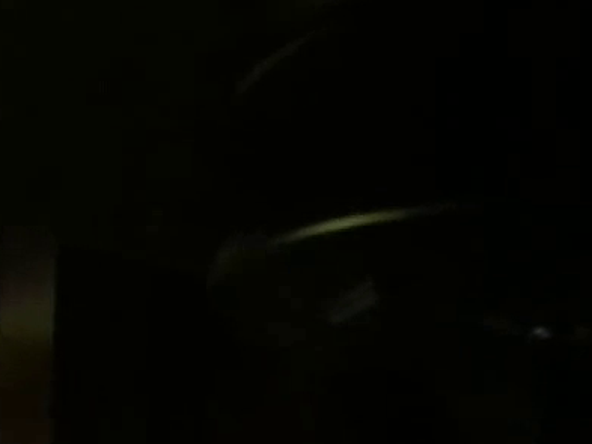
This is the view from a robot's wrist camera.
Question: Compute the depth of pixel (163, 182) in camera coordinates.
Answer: around 22.7 cm

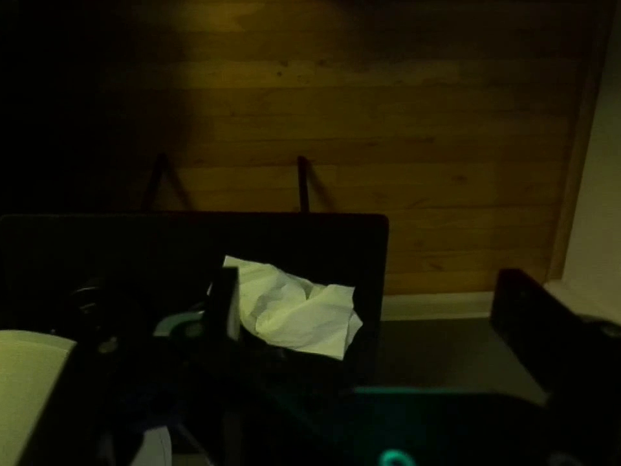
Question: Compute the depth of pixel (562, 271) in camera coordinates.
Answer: around 154.0 cm

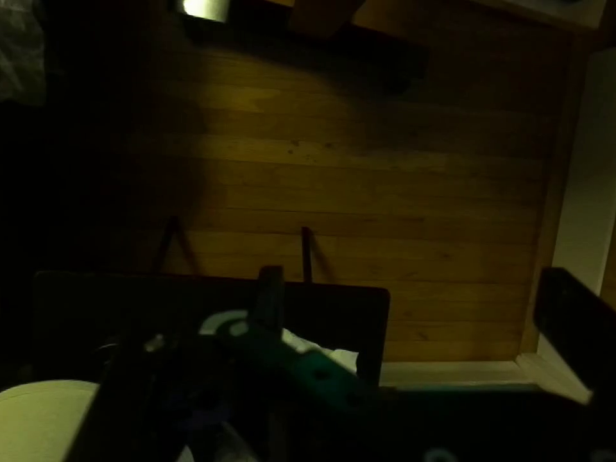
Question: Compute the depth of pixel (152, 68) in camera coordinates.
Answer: around 123.4 cm

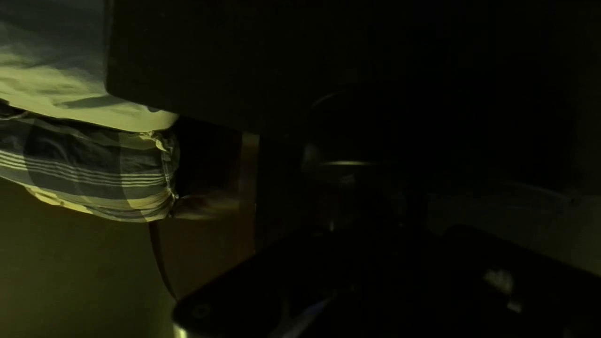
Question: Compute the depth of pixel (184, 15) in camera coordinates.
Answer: around 9.9 cm

